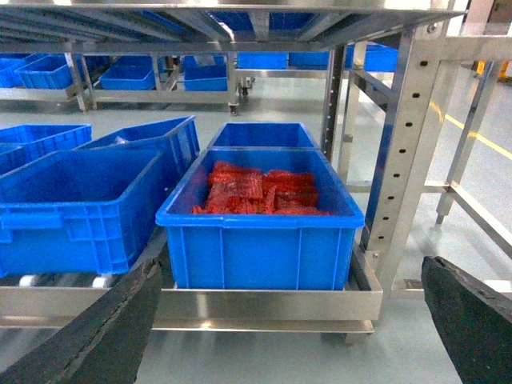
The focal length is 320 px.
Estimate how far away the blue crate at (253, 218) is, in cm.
54.0
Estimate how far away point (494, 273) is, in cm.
118.3
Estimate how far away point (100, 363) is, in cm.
6.9
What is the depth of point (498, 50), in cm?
52.8
